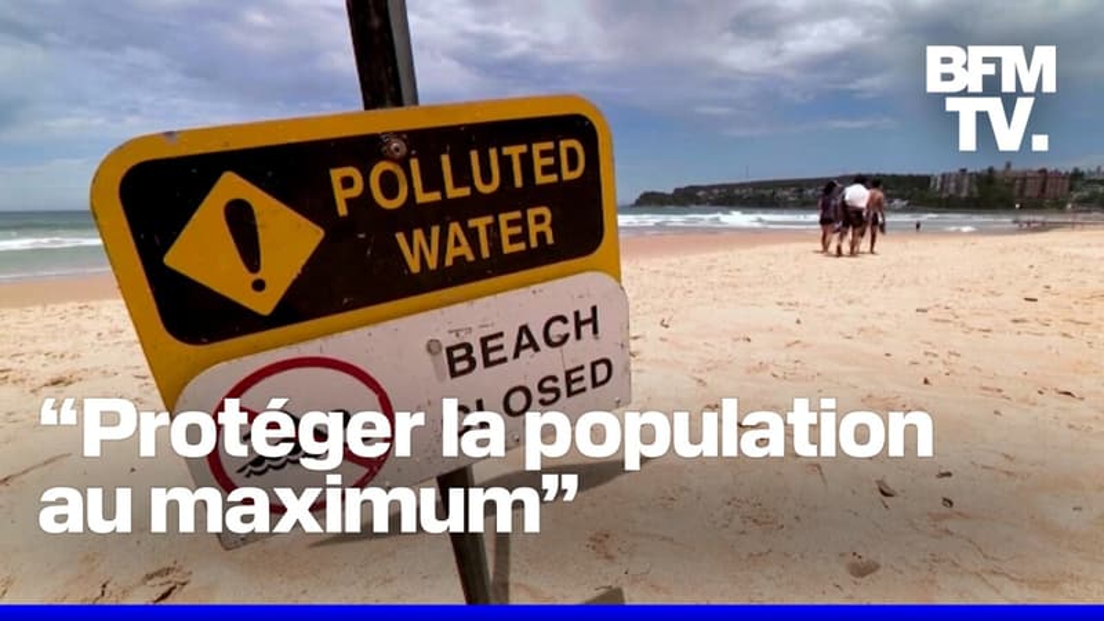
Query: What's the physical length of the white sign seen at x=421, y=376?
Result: The longest visible dimension of the white sign seen at x=421, y=376 is 54.0 centimetres.
